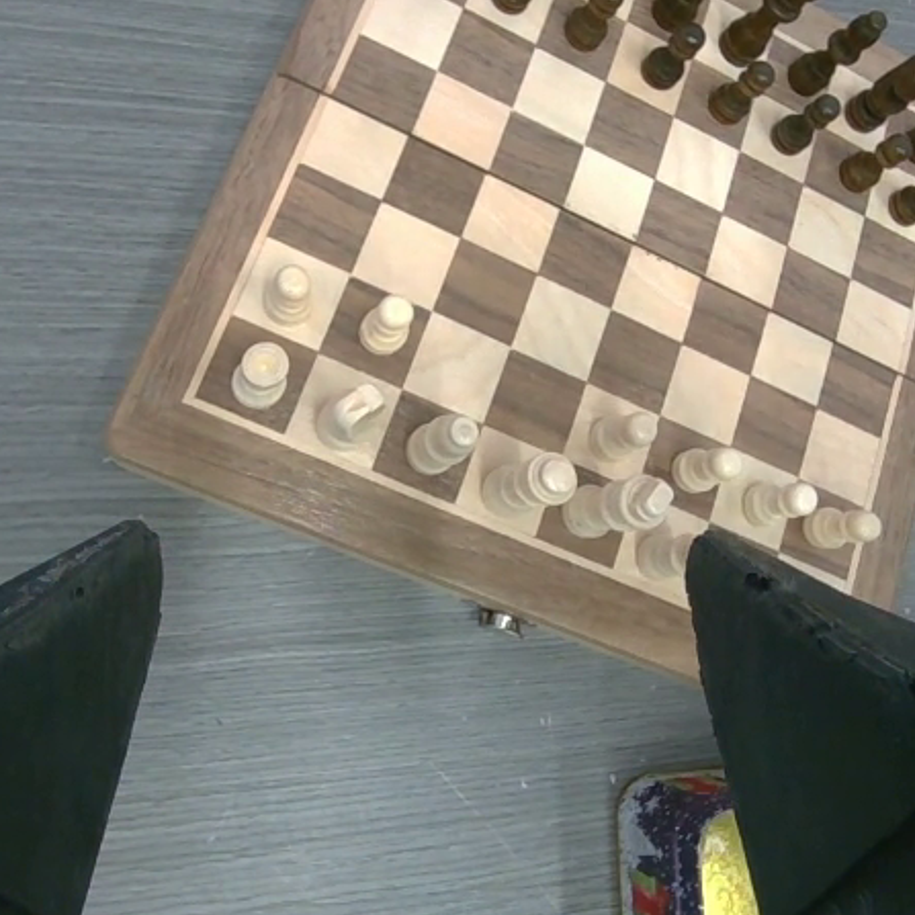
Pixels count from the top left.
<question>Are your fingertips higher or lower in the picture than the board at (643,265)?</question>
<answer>The fingertips are lower in the picture.</answer>
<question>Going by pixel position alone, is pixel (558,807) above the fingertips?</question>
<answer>No.</answer>
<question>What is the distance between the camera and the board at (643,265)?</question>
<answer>I'd say 33.2 cm.</answer>
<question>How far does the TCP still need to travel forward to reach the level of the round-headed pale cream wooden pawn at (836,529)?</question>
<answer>Roughly 10.1 cm.</answer>
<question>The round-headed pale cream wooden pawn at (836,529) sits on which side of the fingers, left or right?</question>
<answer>I'd say right.</answer>
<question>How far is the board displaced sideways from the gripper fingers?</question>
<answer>It's 8.1 cm to the right.</answer>
